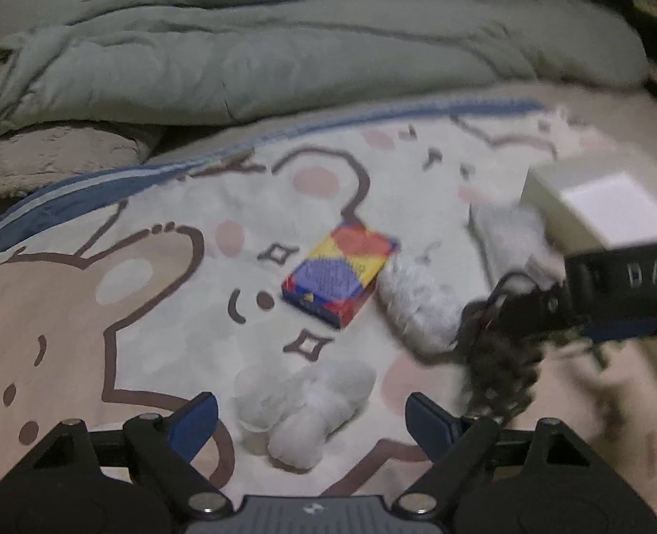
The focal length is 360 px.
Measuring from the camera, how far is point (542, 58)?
643mm

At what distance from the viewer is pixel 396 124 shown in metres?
0.425

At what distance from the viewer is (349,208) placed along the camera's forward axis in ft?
1.143

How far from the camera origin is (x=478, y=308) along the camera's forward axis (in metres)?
0.211

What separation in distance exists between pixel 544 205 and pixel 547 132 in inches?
9.79

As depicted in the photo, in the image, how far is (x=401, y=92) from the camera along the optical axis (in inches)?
23.00

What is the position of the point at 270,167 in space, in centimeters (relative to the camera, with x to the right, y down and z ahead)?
(-6.3, -11.1, 38.3)

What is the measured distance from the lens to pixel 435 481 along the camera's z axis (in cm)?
6.1

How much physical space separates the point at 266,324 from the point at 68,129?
0.430 meters

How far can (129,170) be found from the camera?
1.366 feet

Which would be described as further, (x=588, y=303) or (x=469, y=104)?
(x=469, y=104)

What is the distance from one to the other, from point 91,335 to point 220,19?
2.002ft

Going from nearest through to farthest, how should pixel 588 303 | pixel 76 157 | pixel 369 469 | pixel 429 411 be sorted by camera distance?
pixel 429 411
pixel 588 303
pixel 369 469
pixel 76 157

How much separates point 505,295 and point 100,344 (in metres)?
0.313

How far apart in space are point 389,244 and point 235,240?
0.144m

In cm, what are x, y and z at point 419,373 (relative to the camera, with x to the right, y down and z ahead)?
(6.2, 7.1, 22.8)

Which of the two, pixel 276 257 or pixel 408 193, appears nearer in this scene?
pixel 276 257

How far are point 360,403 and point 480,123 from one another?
43.0 cm

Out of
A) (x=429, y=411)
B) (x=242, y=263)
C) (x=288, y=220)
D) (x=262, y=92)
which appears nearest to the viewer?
(x=429, y=411)

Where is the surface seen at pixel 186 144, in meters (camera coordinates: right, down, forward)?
(-0.230, -0.208, 0.536)

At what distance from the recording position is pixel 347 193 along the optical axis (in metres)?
0.359

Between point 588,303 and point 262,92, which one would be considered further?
point 262,92

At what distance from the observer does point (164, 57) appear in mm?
444
